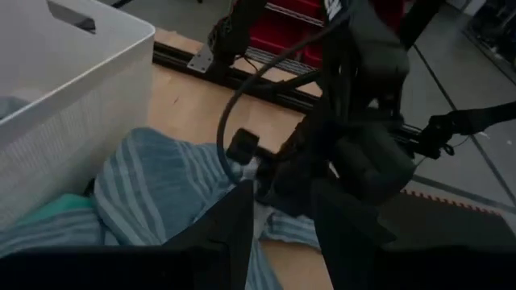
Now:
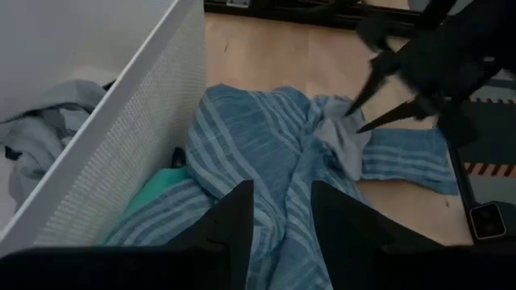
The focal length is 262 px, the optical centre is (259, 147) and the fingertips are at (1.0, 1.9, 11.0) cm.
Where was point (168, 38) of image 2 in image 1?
[105, 77]
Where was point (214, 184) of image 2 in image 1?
[110, 214]
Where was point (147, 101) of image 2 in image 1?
[66, 127]
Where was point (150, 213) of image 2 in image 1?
[30, 230]
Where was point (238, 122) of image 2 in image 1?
[154, 163]
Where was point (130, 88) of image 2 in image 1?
[49, 111]
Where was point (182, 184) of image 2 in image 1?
[80, 210]
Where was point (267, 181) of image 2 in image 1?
[166, 221]
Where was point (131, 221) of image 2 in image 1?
[3, 234]
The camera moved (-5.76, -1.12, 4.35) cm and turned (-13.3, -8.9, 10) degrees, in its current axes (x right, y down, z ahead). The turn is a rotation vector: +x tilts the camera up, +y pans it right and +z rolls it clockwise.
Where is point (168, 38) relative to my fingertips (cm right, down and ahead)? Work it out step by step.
In image 1: (105, 77)
Lens distortion: small
Without the rotation = (105, 77) rotated by (13.3, 8.9, -10) degrees = (131, 41)
Parallax in x = 131 - 168 = -37 px
Pixels from centre = 131 - 259 = -128 px
Depth = (focal length * move right - pixels from centre * move ahead) / parallax = (262 * (-5.76) - (-128) * 4.35) / (-37) = (-1509.12 - (-556.8)) / (-37) = -952.32 / (-37) = 25.7 cm
Right of the camera: about -9.1 cm
Down from the camera: about -10.9 cm
From the fingertips = (right, down, depth) - fingertips = (-9.1, -10.9, 25.7) - (1.0, 1.9, 11.0) = (-10.1, -12.8, 14.7) cm
Between the fingers? no
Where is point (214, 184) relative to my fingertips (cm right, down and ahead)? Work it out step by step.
In image 1: (110, 214)
Lens distortion: small
Without the rotation = (110, 214) rotated by (13.3, 8.9, -10) degrees = (171, 168)
Parallax in x = 171 - 214 = -43 px
Pixels from centre = 171 - 259 = -88 px
Depth = (focal length * move right - pixels from centre * move ahead) / parallax = (262 * (-5.76) - (-88) * 4.35) / (-43) = (-1509.12 - (-382.8)) / (-43) = -1126.32 / (-43) = 26.2 cm
Right of the camera = (x - centre x) * depth / focal length = (214 - 259) * 26.2 / 262 = -4.5 cm
Down from the camera = (y - centre y) * depth / focal length = (184 - 147) * 26.2 / 262 = 3.7 cm
From the fingertips = (right, down, depth) - fingertips = (-4.5, 3.7, 26.2) - (1.0, 1.9, 11.0) = (-5.5, 1.8, 15.2) cm
Between the fingers? no
